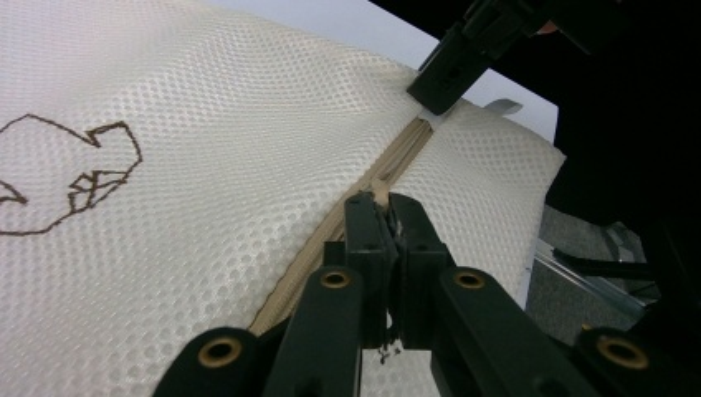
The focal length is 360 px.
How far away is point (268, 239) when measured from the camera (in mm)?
122

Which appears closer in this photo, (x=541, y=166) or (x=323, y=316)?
(x=323, y=316)

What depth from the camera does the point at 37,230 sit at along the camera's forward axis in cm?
13.4

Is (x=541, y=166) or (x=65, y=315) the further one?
(x=541, y=166)

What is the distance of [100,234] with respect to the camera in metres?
0.127

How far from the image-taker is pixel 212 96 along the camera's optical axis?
0.195 meters

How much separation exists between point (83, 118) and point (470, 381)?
0.619 ft

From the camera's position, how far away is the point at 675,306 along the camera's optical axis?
8.74 inches

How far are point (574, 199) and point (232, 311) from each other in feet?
4.267

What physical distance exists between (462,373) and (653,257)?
0.826 ft

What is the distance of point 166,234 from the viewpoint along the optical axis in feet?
0.427

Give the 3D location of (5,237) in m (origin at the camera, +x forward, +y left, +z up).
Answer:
(0.115, 0.111, -0.012)

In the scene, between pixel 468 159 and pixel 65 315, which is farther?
pixel 468 159

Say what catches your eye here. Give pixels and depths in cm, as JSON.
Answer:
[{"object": "zipper", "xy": [397, 156], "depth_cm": 18.6}]

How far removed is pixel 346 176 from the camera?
16.6 centimetres

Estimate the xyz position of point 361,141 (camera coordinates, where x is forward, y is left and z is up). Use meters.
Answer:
(0.187, -0.005, 0.030)

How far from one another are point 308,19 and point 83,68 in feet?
0.567

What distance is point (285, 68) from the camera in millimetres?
221
